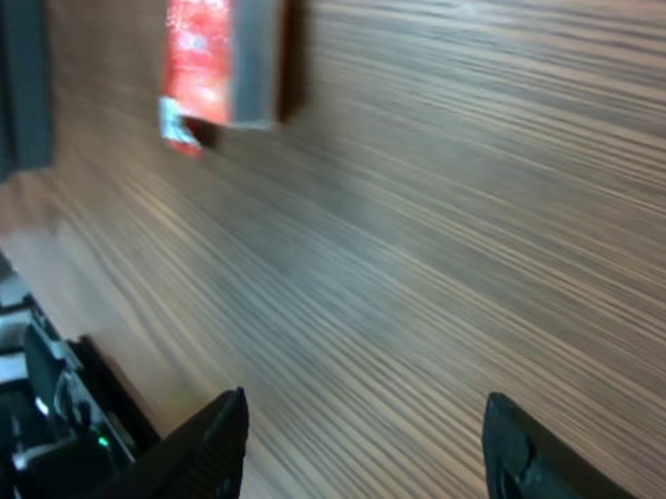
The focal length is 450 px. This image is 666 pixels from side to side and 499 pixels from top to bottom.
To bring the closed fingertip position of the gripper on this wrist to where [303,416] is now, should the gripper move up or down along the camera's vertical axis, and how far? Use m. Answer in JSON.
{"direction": "down", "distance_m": 0.055}

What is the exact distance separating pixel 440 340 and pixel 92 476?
340mm

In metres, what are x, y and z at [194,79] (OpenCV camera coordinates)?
(-0.060, -0.075, 0.202)

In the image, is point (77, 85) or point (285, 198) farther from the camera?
point (77, 85)

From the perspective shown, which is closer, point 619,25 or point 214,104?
point 619,25

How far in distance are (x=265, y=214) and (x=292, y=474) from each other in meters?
0.15

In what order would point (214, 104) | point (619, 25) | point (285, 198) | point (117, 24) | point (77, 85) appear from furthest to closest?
1. point (77, 85)
2. point (117, 24)
3. point (285, 198)
4. point (214, 104)
5. point (619, 25)

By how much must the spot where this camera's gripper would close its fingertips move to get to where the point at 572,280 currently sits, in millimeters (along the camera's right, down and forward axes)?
(66, -25, 36)

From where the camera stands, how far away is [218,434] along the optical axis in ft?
0.26

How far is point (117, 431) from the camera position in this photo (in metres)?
0.40

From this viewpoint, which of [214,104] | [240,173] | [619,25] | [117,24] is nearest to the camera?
[619,25]

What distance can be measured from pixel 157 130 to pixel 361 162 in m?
0.17

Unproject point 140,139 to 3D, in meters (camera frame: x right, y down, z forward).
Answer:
(-0.130, -0.075, 0.316)

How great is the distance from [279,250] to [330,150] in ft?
0.20

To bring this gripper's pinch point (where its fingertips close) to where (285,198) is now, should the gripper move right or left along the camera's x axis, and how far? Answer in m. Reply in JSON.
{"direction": "left", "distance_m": 0.029}

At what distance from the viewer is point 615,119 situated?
115 mm

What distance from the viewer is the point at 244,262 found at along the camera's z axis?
25.5 cm

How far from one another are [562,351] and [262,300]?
0.517 feet

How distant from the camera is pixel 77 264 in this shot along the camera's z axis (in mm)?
476

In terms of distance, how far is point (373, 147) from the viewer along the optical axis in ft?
0.57

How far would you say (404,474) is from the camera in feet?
0.65

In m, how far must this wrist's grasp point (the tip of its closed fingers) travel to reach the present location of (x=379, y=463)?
0.13

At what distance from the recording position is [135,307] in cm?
38.5

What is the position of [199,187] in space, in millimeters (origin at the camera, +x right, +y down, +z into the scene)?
(-79, -37, 274)

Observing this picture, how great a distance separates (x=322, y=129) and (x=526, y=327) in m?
0.11

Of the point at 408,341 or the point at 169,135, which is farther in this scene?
the point at 169,135

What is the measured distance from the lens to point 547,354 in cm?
14.0
